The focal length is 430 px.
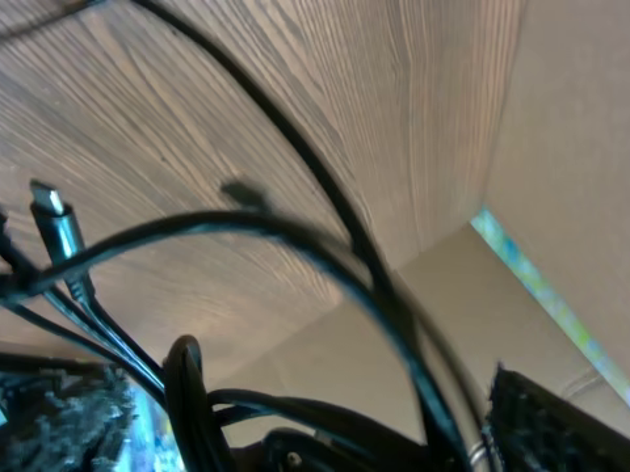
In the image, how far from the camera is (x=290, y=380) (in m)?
1.043

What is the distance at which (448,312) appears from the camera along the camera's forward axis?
1.017 m

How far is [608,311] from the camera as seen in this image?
29.85 inches

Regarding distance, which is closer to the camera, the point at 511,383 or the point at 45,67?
the point at 511,383

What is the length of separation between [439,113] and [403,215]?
0.860 feet

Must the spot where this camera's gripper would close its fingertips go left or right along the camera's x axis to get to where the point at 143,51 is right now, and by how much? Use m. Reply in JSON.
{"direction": "left", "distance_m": 0.124}

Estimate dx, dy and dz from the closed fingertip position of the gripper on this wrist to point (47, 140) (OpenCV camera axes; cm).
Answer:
(-20.5, -10.7, 23.1)

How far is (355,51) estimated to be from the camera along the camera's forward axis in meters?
0.412

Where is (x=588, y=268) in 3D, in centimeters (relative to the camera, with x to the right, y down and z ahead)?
(47.0, 5.5, 72.6)

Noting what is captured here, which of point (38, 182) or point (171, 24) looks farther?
point (38, 182)

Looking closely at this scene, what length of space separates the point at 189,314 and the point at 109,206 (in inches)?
12.42

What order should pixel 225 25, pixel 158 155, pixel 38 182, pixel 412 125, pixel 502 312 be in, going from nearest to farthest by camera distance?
pixel 225 25
pixel 38 182
pixel 158 155
pixel 412 125
pixel 502 312

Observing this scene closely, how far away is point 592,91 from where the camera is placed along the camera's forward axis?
0.478m

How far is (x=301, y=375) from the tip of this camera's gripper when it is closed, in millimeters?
995

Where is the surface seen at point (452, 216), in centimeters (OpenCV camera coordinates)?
(30.5, -4.2, 94.9)

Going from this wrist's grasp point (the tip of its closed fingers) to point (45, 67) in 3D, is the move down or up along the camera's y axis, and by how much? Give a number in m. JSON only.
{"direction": "up", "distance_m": 0.147}

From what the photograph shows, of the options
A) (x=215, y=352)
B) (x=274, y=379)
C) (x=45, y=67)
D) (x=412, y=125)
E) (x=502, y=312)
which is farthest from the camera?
(x=274, y=379)

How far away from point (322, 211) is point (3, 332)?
42.5 cm

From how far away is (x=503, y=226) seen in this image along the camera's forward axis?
96.6cm

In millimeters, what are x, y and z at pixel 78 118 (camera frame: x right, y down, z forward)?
(-181, -90, 324)

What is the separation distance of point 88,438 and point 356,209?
24.36 inches

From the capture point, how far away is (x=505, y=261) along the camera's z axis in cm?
101.6

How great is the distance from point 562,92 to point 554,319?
59.8 centimetres

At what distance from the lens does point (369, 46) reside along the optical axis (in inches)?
16.40

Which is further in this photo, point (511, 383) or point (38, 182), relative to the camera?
point (38, 182)

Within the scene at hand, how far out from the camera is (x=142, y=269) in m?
0.526

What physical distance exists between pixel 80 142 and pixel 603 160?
585 mm
